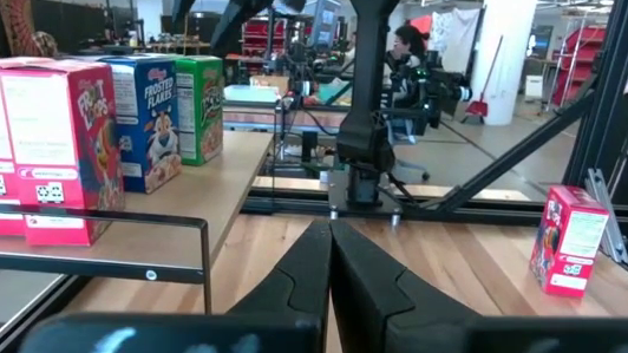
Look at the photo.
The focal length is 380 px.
What distance is there between pixel [534, 280] and pixel [563, 340] in centimetres? Round it.
Answer: 58
Check: pixel [623, 44] nearer than 90 cm to camera?
Answer: Yep.
Distance of pixel [534, 280] from the lens in centimetres? Round it.
Answer: 53
What is the depth value of pixel [216, 182] in centimetres? Round it.
Answer: 40
depth check: pixel [89, 87] vs pixel [18, 28], which is farther
Answer: pixel [18, 28]
how far is it pixel [159, 170] to pixel [89, 87]
Report lengths in centimetres. Round it.
Answer: 13
Which has the lower depth value, pixel [563, 340] or pixel [159, 170]?
Answer: pixel [563, 340]
